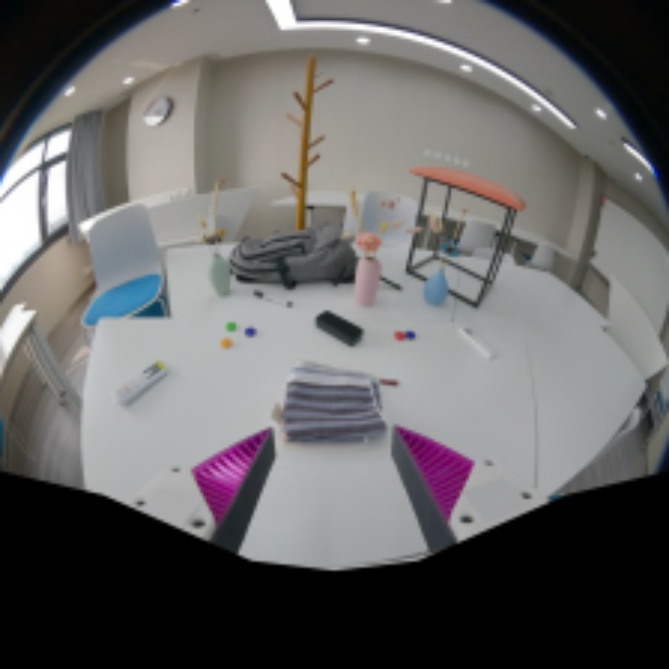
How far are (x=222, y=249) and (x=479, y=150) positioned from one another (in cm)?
289.0

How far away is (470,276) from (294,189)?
104.8cm

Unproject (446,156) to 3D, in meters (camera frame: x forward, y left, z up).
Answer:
(2.164, -1.218, 1.929)

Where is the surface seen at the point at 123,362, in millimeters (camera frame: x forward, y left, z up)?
(542, 586, -81)

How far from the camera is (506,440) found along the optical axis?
46.3 centimetres

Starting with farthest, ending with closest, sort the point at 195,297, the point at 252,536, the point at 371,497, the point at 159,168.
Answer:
the point at 159,168 → the point at 195,297 → the point at 371,497 → the point at 252,536

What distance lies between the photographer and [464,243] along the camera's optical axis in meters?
2.286

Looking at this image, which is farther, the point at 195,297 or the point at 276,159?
the point at 276,159

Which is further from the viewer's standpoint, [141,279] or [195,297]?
[141,279]

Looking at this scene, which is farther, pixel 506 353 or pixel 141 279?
pixel 141 279

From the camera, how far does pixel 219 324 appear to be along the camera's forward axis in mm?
710

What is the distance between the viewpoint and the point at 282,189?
2.435m

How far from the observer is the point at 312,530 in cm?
32.6

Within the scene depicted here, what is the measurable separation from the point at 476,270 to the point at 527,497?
4.456 feet

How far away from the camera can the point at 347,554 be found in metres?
0.295

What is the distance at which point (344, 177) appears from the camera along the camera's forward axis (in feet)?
7.886

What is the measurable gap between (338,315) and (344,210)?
88.29 inches

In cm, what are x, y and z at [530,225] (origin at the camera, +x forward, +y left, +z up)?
(255.8, -265.8, 147.1)

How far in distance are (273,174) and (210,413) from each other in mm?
2623

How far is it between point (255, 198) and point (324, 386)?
2640mm

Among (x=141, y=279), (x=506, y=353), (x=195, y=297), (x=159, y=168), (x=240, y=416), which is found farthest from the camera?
(x=159, y=168)

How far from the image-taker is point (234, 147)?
206.6 cm

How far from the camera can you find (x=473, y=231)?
221.9 centimetres
